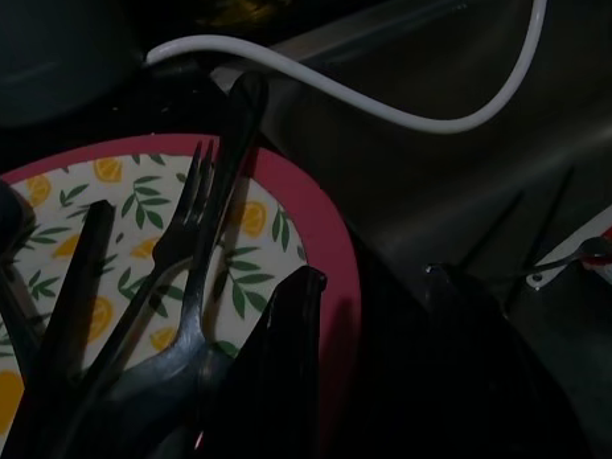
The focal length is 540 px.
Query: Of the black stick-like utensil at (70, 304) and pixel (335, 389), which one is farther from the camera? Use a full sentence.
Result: Given pixel (335, 389) and the black stick-like utensil at (70, 304), the farther one from the lens is the black stick-like utensil at (70, 304).
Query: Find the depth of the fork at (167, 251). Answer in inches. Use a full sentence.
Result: In this image, the depth of the fork at (167, 251) is roughly 7.2 in.
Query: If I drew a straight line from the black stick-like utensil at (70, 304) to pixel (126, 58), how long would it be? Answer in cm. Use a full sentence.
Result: The vector from the black stick-like utensil at (70, 304) to pixel (126, 58) has a length of 20.7 cm.
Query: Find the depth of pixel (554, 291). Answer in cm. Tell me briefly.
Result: The depth of pixel (554, 291) is 42.4 cm.
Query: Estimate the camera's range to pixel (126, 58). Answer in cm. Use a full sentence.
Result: From where the picture was taken, pixel (126, 58) is about 32.7 cm away.
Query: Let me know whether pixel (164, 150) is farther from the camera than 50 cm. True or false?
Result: False.
